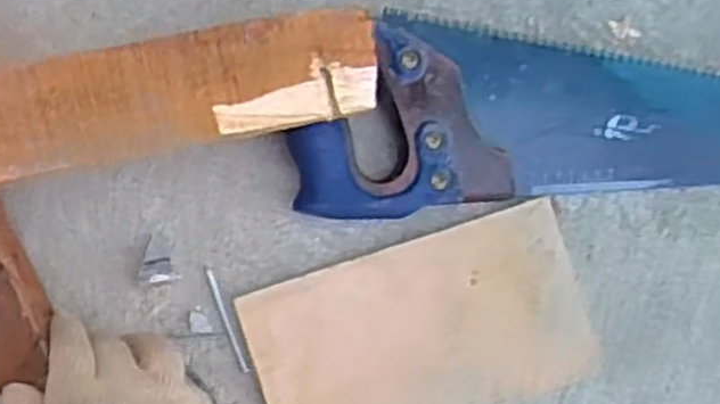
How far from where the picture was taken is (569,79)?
25.73 inches

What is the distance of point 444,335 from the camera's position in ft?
1.96

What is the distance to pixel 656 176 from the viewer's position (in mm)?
664

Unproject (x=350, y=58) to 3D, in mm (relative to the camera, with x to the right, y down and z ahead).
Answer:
(-8, -76, 488)

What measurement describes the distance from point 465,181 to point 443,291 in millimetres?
75

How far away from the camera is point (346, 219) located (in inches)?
22.87

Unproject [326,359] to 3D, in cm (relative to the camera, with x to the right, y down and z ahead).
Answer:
(-2.3, 10.4, 57.2)

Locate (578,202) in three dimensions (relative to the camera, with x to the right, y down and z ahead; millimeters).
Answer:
(148, 3, 648)

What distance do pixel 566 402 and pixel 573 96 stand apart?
0.21m

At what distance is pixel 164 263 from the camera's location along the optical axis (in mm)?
544

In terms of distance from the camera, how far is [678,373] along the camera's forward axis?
2.142ft

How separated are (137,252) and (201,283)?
0.05 m

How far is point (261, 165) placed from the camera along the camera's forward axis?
0.57 metres

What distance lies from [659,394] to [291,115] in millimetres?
342

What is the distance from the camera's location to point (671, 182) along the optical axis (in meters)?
0.66

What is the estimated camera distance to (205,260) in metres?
0.55

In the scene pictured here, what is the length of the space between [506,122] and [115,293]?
0.29 meters
